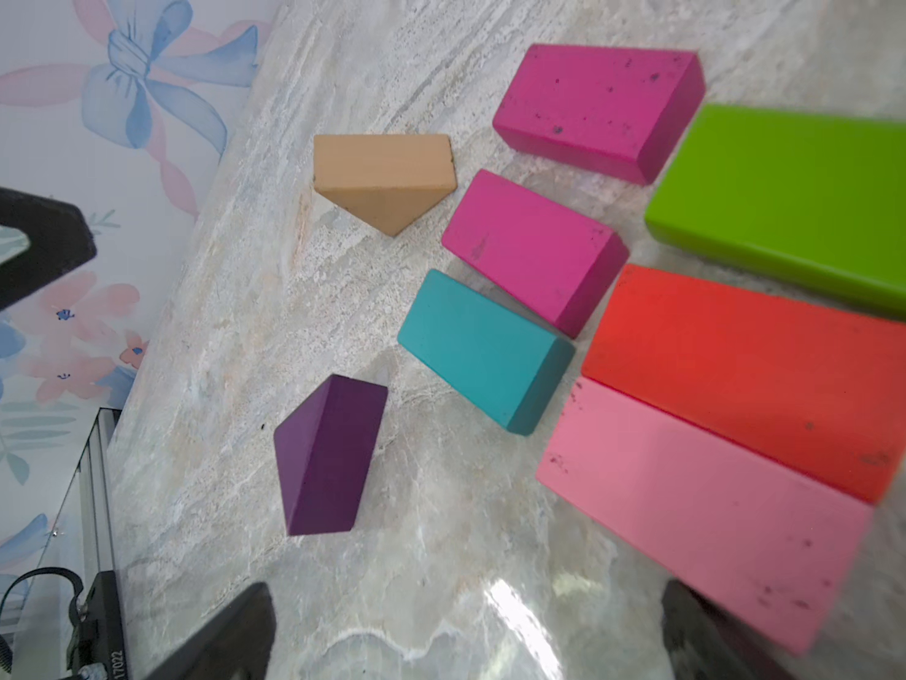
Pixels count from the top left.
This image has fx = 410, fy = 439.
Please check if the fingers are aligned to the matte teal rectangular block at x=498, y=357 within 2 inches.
yes
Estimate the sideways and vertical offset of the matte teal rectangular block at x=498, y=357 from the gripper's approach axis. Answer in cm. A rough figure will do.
right by 1 centimetre, up by 3 centimetres
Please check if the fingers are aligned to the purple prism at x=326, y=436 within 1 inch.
no
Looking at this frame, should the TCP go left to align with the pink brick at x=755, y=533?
no
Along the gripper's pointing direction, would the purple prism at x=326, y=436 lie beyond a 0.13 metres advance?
no
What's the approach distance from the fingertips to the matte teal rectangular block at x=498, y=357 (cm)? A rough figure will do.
5 centimetres
